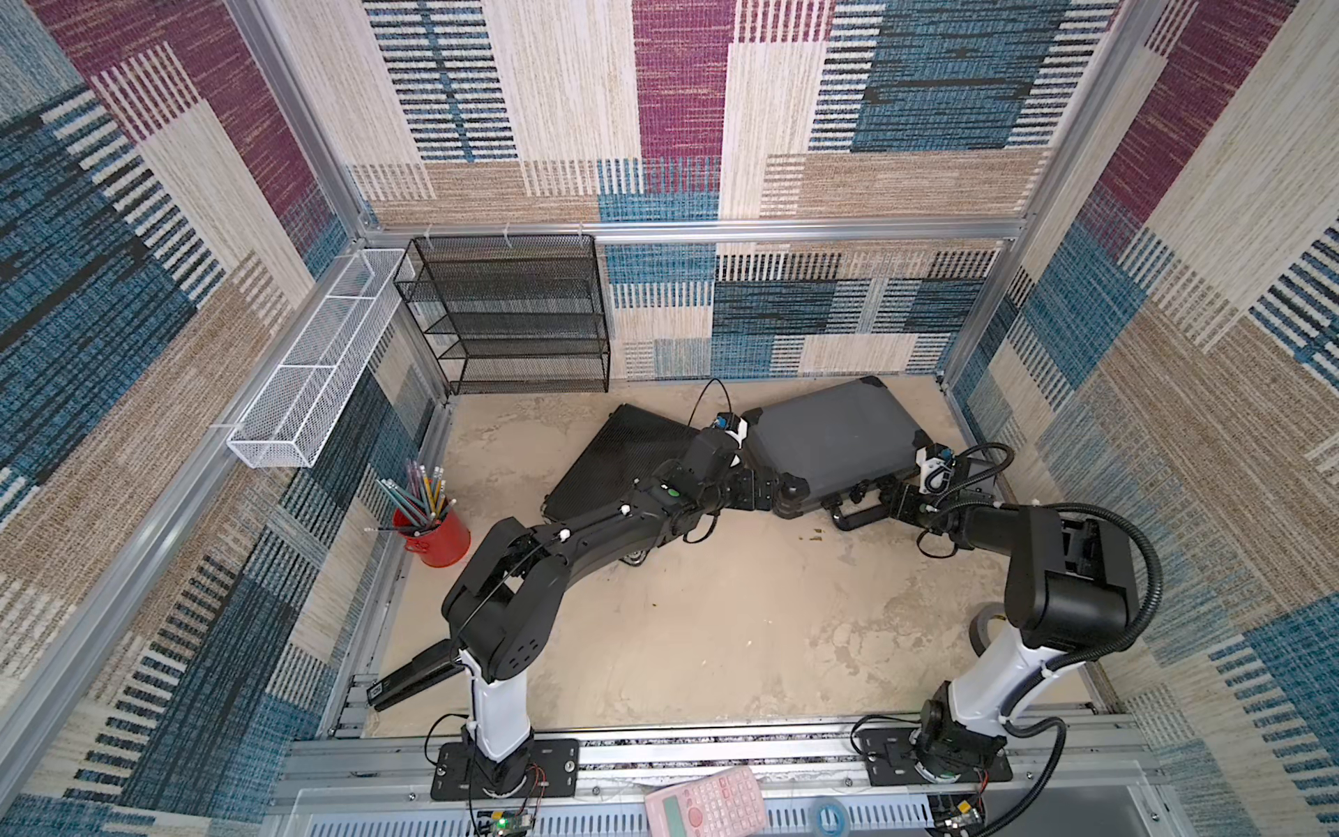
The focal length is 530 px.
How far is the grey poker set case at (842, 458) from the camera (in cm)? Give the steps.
Actual size: about 28.4 cm
Edges: (821, 389), (862, 527)
Apparent size = sqrt((862 - 821)^2 + (527 - 389)^2) = 144 px
Distance from the camera = focal length * actual size / apparent size = 530 * 28.4 / 144 = 104.5 cm
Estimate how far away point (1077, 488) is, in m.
0.880
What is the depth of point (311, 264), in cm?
83.5
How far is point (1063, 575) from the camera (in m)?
0.505
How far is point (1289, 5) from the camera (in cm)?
55.7
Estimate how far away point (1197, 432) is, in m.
0.667
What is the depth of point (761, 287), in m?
1.090
